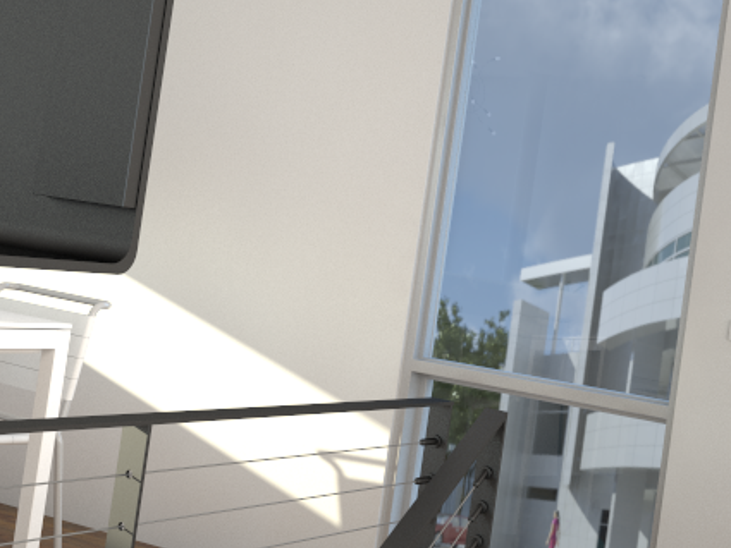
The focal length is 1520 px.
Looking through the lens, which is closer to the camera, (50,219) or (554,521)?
(50,219)

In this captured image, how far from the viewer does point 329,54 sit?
4406 millimetres

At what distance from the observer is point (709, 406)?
378cm

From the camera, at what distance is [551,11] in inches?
162

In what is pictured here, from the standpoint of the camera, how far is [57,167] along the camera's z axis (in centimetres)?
64

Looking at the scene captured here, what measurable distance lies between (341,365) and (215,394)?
1.45 ft

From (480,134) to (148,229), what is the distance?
1131 mm

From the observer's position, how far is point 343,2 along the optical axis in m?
4.39

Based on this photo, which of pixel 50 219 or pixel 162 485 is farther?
pixel 162 485

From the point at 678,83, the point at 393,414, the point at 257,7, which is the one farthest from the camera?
the point at 257,7

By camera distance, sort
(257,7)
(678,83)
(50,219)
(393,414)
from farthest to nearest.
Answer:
(257,7)
(393,414)
(678,83)
(50,219)

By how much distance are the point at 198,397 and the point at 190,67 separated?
39.4 inches

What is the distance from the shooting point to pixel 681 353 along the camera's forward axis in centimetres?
383

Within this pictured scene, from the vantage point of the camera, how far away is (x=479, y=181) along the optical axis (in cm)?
421

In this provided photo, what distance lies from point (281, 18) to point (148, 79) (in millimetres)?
3937

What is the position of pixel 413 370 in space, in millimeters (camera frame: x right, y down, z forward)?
(135, 265, 4236)

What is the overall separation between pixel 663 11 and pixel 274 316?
1.42 metres

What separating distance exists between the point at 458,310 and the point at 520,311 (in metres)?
0.19

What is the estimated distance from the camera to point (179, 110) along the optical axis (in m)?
4.68

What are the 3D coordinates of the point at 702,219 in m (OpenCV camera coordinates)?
(0.85, -0.14, 3.80)

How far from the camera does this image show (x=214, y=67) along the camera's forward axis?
4620 mm

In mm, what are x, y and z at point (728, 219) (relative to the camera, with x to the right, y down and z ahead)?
(908, -137, 3769)

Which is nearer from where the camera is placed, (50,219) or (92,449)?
(50,219)
